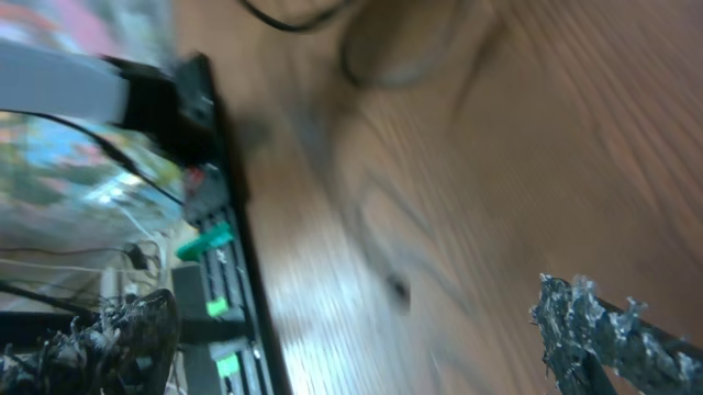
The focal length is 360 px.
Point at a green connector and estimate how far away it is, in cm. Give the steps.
Position in the image: (218, 236)
Endpoints: (179, 257), (230, 229)
Apparent size = √((230 − 179)² + (257 − 229)²) = 58 px
Physical size ≈ 7.3 cm
Distance = focal length × physical size ÷ apparent size = 360 × 7.3 ÷ 58 = 45.3 cm
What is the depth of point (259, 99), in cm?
52.4
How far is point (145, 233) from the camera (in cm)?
165.3
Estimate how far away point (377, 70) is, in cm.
46.4
